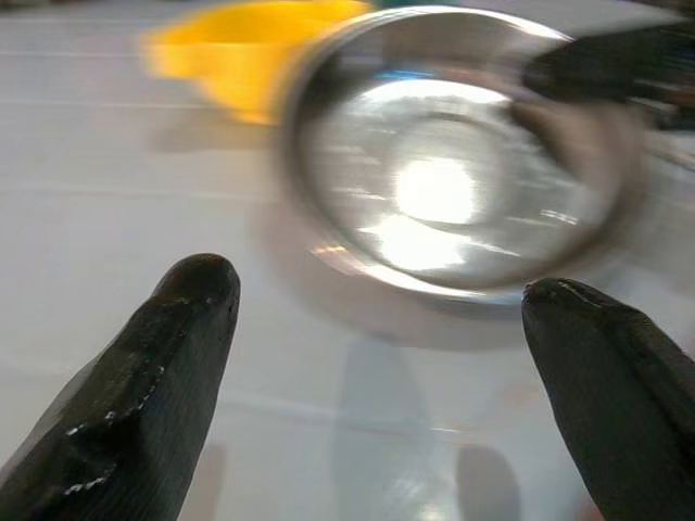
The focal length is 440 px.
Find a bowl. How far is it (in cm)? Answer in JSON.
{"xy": [447, 183], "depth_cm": 21.3}
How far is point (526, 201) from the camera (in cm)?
20.6
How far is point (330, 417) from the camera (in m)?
0.136
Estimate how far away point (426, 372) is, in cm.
14.7
